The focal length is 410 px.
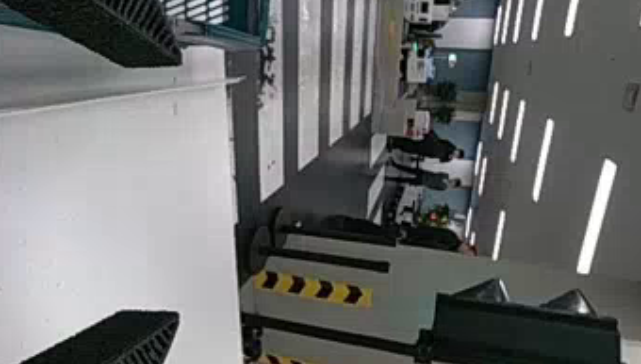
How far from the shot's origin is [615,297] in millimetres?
2558

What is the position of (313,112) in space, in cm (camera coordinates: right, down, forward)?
(-5.5, -61.7, 363.9)

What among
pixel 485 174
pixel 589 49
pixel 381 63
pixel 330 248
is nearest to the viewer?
pixel 330 248

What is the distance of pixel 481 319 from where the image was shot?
1.69 meters

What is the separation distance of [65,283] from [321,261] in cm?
219.2

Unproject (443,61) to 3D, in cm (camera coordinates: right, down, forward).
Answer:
(401.4, -392.3, 1317.1)

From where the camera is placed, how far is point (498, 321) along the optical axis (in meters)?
1.67

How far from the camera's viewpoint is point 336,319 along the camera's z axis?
8.880 ft

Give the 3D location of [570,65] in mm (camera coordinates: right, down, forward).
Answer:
(3317, -1556, 5294)

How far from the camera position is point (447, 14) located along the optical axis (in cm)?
909.4

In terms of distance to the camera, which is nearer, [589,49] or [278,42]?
[278,42]

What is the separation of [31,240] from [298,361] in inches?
107.40

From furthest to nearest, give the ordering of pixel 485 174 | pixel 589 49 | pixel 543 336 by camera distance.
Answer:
pixel 485 174, pixel 589 49, pixel 543 336

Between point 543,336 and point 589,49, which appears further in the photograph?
point 589,49

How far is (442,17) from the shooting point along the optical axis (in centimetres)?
906.0

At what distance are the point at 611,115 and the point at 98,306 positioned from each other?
4621 mm

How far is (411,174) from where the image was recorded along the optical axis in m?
9.86

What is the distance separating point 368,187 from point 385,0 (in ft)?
9.98

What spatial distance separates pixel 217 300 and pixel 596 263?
4.12m

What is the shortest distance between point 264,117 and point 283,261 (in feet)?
3.27

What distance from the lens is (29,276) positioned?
15.23 inches

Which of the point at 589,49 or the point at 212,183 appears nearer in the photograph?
the point at 212,183

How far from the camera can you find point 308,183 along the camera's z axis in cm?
372.3
